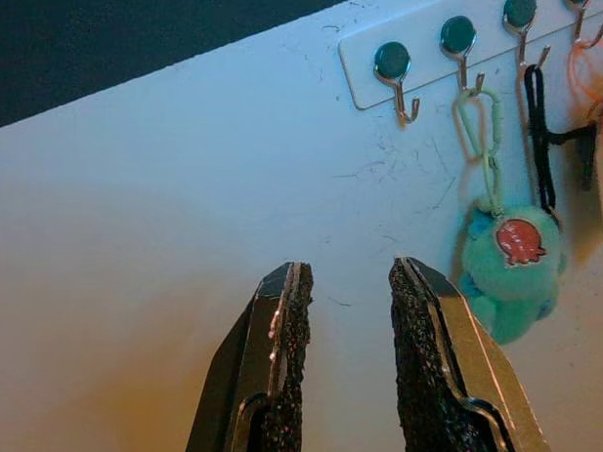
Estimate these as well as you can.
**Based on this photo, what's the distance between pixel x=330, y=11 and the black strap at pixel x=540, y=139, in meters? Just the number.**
0.151

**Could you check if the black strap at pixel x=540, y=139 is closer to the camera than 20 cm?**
No.

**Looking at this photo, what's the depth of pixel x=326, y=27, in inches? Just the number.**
7.8

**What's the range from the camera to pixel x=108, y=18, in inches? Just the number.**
7.0

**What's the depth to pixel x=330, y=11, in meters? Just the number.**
0.195

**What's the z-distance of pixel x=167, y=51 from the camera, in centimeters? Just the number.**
18.6

